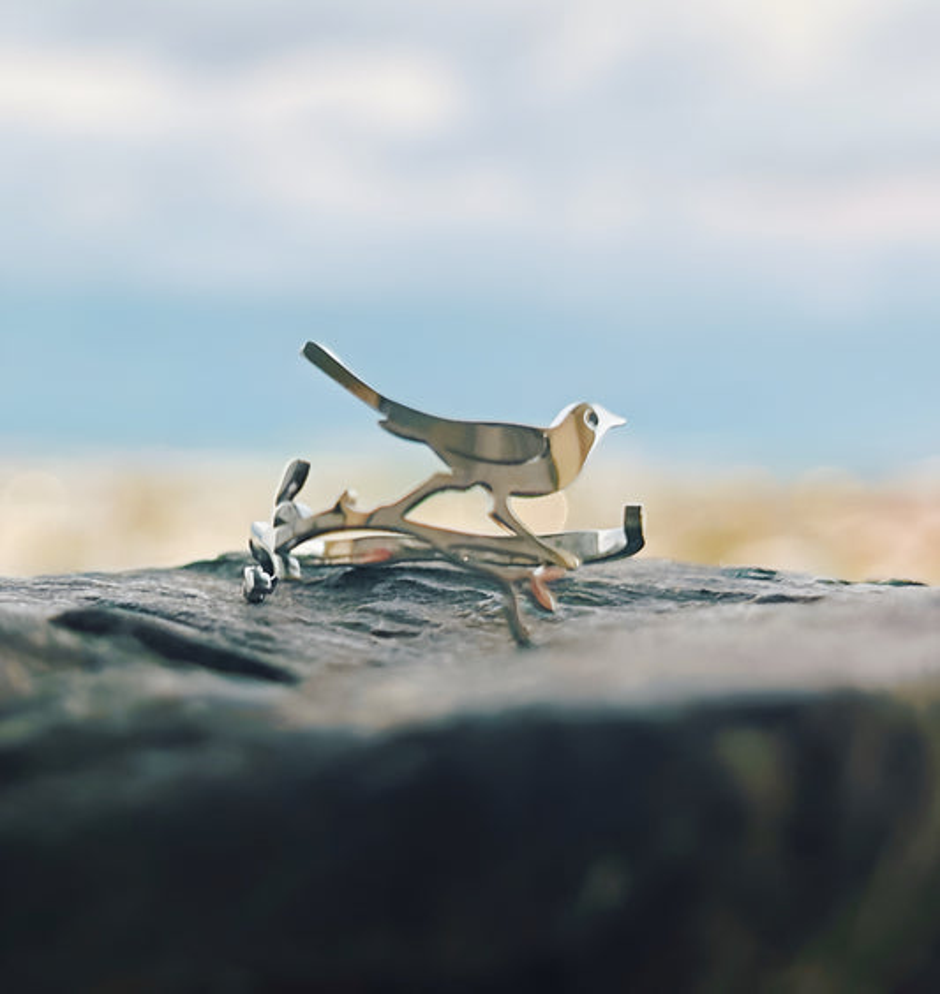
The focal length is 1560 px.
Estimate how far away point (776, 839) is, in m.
0.163
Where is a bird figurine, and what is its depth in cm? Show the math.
Pixel: (487, 452)
Endpoints: (304, 353), (572, 480)
Apparent span = √((572 - 304)² + (480 - 353)²) = 297 px
True span ≈ 4.1 cm
Depth = focal length × true span / apparent span = 1560 × 4.1 / 297 = 21.5 cm
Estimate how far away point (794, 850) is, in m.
0.164
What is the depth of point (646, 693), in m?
0.165
